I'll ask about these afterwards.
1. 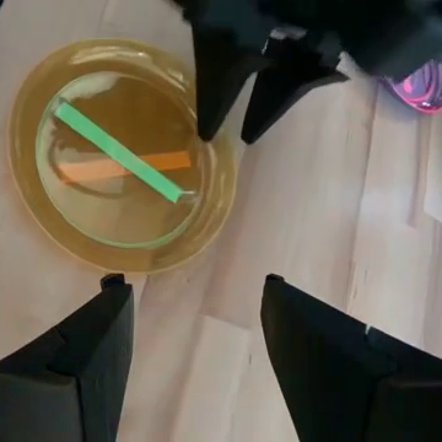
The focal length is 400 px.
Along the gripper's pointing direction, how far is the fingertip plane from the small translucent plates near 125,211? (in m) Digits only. 0.154
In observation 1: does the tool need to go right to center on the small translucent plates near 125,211 no
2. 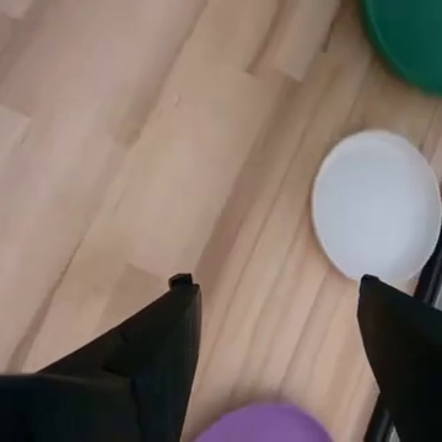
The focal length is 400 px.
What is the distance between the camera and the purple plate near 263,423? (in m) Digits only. 0.431
